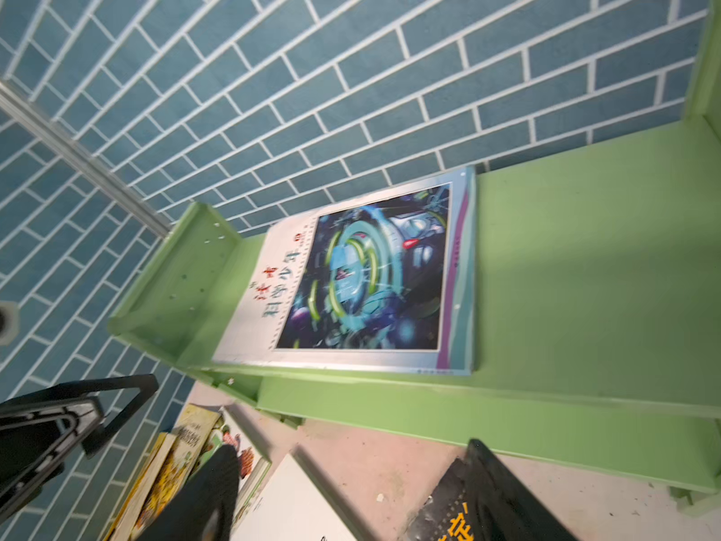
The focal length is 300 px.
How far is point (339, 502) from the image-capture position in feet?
1.457

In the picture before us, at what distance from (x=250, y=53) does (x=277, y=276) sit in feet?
1.046

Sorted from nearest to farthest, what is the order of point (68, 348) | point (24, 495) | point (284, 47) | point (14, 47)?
point (24, 495) → point (284, 47) → point (14, 47) → point (68, 348)

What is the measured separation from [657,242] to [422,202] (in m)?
0.167

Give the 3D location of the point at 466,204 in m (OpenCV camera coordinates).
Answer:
(0.093, -0.053, 0.277)

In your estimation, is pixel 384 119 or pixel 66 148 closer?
pixel 384 119

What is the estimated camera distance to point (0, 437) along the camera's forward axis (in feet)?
0.482

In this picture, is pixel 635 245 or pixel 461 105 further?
pixel 461 105

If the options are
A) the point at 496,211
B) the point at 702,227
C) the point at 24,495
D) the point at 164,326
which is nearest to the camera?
the point at 24,495

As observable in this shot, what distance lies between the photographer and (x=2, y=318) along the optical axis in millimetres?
200

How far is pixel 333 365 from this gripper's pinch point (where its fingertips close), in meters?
0.148

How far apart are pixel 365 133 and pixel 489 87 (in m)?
0.179

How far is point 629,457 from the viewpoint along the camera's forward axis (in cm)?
25.4

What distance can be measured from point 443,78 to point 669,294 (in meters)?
0.351

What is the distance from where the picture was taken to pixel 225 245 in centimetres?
45.4

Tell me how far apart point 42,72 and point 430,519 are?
930 mm

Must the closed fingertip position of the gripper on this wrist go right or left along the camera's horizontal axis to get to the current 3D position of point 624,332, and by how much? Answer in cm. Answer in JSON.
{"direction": "right", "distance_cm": 15.2}

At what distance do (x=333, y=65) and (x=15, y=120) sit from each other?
2.220 feet

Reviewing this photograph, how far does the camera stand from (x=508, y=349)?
196 mm

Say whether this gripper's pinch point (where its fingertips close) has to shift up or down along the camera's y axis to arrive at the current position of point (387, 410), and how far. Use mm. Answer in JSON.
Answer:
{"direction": "down", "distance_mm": 105}

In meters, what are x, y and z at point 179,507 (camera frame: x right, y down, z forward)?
(-0.041, 0.050, 0.065)

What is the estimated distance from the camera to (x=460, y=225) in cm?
26.6

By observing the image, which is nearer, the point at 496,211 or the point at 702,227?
the point at 702,227

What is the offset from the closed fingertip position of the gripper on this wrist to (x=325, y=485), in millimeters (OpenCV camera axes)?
(-50, 263, 375)

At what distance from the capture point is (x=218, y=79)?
481 millimetres

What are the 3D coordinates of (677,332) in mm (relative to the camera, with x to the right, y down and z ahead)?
(164, 30, 166)

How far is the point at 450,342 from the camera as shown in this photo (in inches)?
8.21
